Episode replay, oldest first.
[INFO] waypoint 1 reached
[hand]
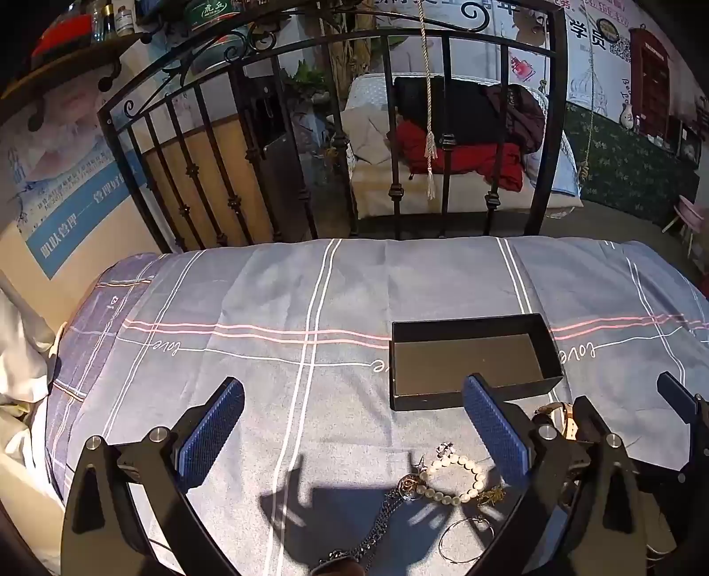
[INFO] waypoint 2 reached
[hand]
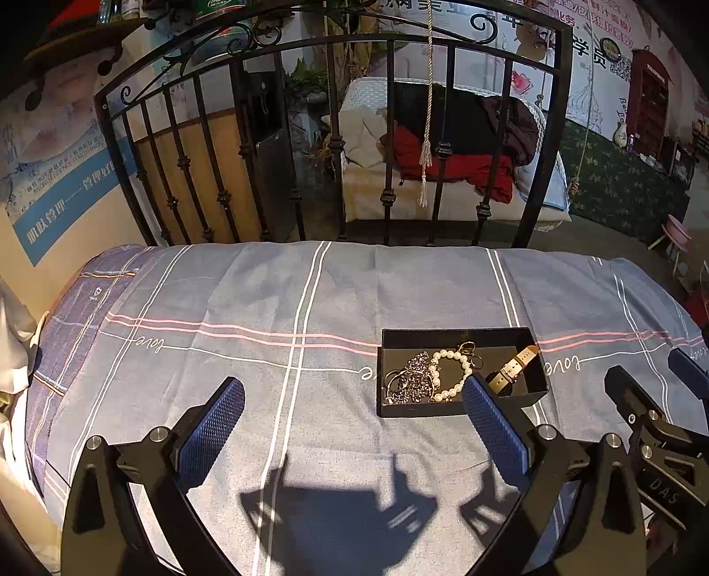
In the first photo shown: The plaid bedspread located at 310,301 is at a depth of 15.3 inches.
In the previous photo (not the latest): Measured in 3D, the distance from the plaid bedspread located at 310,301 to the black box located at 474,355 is 9.3 inches.
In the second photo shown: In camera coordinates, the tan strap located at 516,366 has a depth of 9.8 inches.
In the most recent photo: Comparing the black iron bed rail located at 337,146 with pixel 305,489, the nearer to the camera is pixel 305,489.
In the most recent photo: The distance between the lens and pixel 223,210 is 27.1 inches.
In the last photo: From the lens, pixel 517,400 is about 9.8 inches away.
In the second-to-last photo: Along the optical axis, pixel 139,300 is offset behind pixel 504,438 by 15.0 inches.
